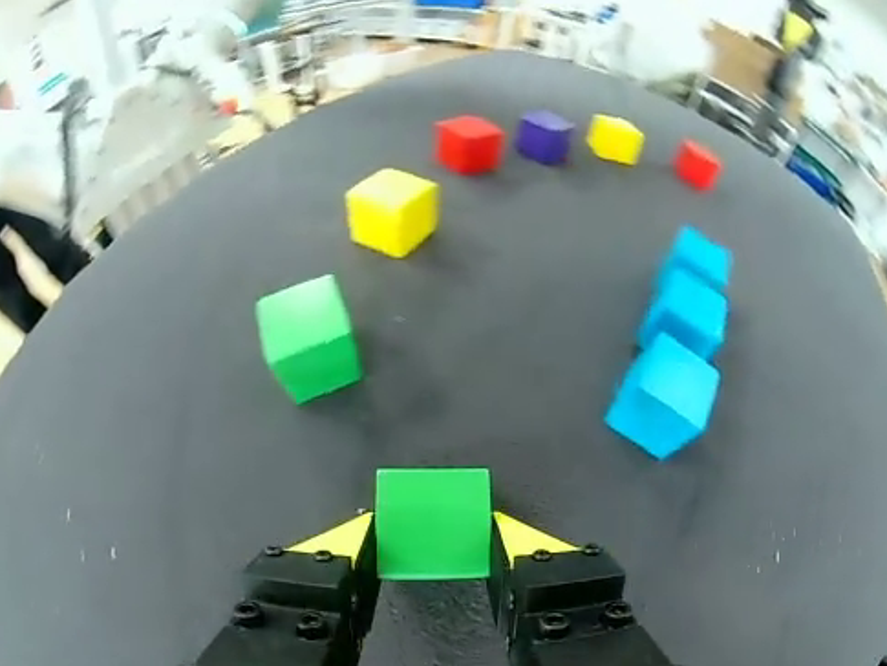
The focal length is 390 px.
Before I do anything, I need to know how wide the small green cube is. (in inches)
My estimate is 1.2 inches.
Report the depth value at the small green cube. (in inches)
It's about 3.8 inches away.
